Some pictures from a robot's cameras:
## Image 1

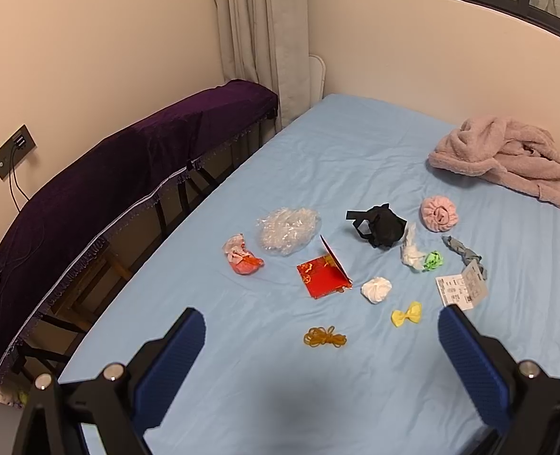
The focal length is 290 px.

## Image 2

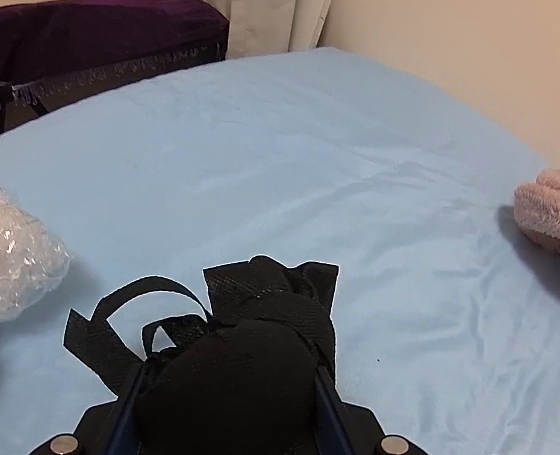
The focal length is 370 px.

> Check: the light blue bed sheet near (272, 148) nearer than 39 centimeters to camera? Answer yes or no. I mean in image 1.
no
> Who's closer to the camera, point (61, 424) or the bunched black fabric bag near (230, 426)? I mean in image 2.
bunched black fabric bag near (230, 426)
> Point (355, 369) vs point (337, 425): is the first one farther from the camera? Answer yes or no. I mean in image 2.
yes
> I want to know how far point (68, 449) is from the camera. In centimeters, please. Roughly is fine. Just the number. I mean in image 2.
6
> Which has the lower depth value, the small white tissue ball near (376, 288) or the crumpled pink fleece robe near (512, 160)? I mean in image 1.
small white tissue ball
